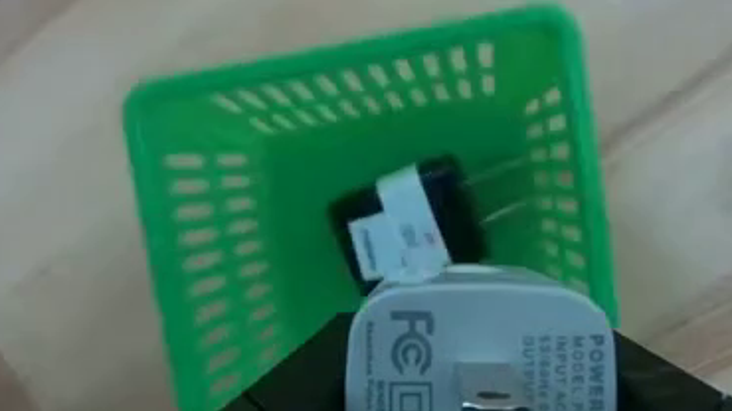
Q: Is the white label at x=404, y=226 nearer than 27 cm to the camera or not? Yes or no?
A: yes
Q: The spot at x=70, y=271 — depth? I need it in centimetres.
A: 24.6 cm
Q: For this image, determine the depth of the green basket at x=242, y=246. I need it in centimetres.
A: 20.9 cm
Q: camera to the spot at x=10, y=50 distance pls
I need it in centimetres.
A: 24.6 cm
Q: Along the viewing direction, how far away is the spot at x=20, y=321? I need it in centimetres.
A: 25.0 cm
